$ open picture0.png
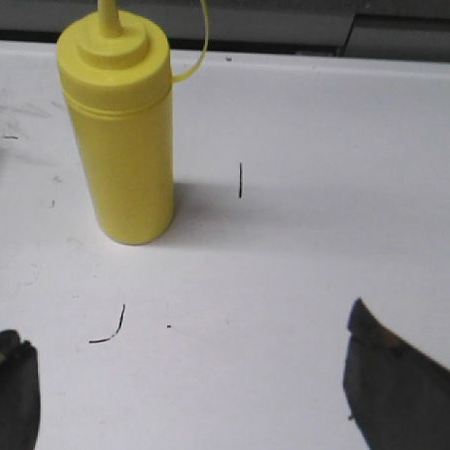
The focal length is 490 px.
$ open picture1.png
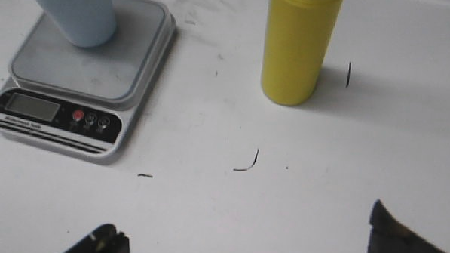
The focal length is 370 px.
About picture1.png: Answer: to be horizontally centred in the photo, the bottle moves left.
